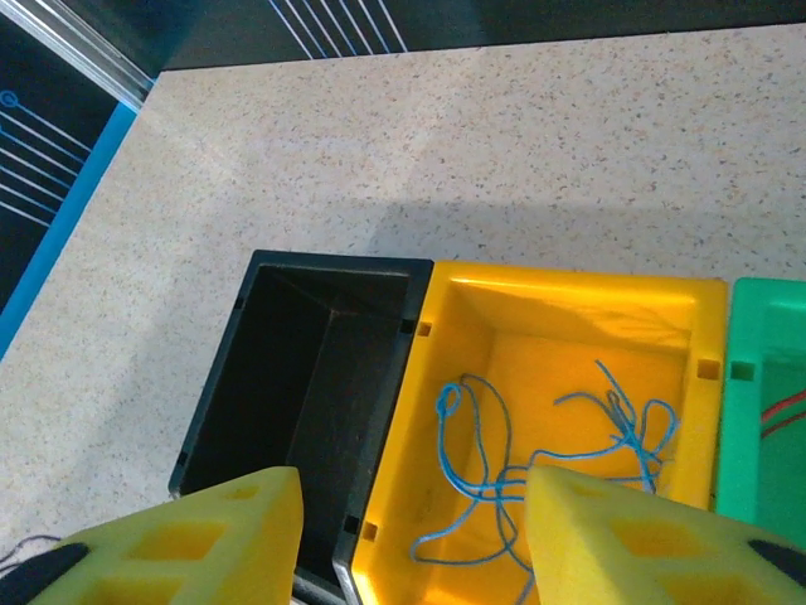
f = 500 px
which closer to hand, the black plastic bin at (304,385) or the green plastic bin at (748,466) ... The green plastic bin.
fingertip plane to the rectangular yellow plastic bin at (530,330) ... 16cm.
side offset the rectangular yellow plastic bin at (530,330) ... 7cm to the right.
